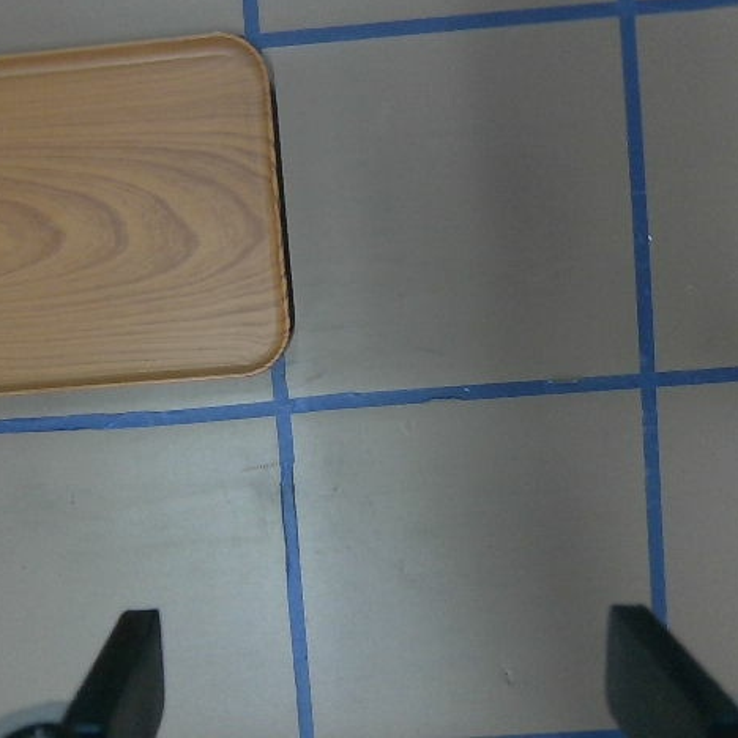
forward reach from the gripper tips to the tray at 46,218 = 34.3 centimeters.
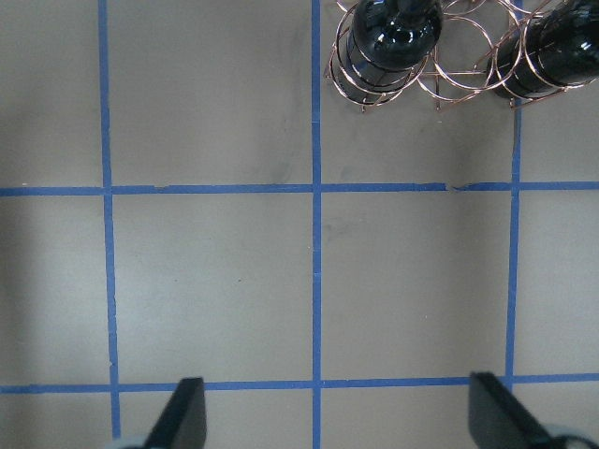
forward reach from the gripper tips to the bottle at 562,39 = 21.1 centimeters.
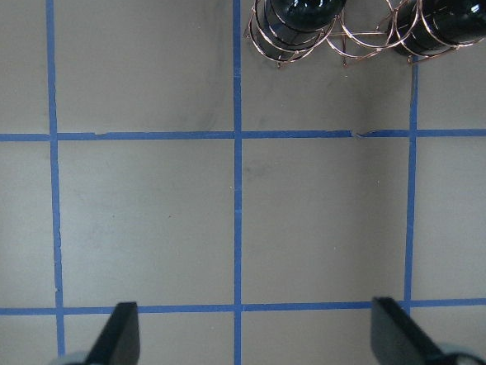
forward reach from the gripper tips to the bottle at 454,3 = 21.2 centimeters.
